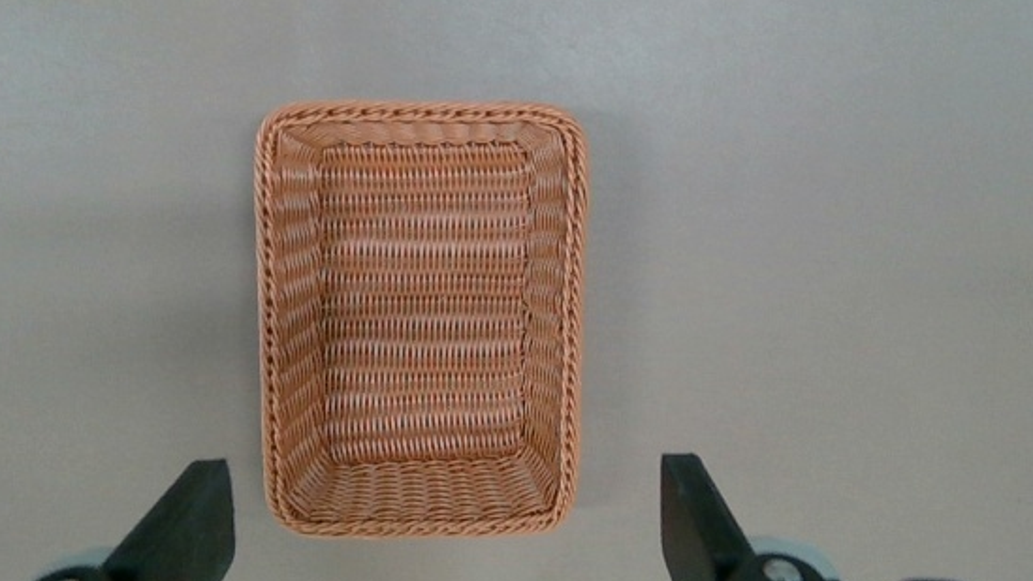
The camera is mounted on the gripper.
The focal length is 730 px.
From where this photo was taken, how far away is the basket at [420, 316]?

It's about 60.9 cm away.

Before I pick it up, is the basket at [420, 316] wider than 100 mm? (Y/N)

Y

